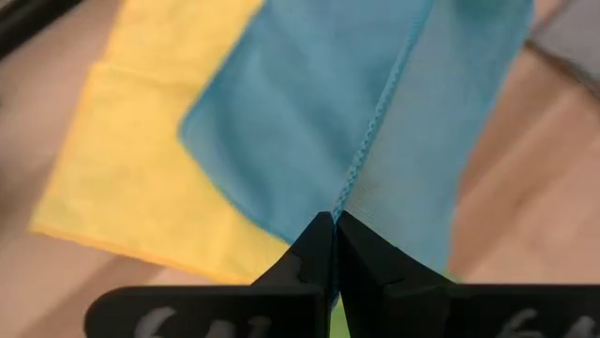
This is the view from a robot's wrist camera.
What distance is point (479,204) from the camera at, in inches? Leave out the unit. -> 9.9
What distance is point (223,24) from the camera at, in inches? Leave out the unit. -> 10.4
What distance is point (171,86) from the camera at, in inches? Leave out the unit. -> 10.1
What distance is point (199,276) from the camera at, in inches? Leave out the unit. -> 9.4
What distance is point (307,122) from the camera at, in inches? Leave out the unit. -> 9.8
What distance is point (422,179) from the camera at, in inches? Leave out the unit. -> 9.7
